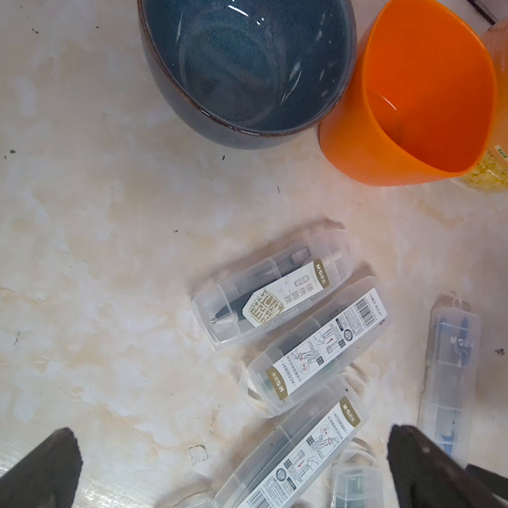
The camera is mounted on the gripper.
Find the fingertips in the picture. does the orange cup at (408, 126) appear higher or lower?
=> In the picture, the orange cup at (408, 126) appears higher than the fingertips.
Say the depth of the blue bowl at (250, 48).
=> Looks like 253 mm.
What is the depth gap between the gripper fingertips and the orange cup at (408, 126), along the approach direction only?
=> About 251 mm along the axis.
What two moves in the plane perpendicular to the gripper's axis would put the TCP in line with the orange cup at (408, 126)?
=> You'd move 158 mm to the right and 59 mm up.
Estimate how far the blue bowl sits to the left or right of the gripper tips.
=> Looks like 16 mm to the right.
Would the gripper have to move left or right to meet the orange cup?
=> It's right for the orange cup.
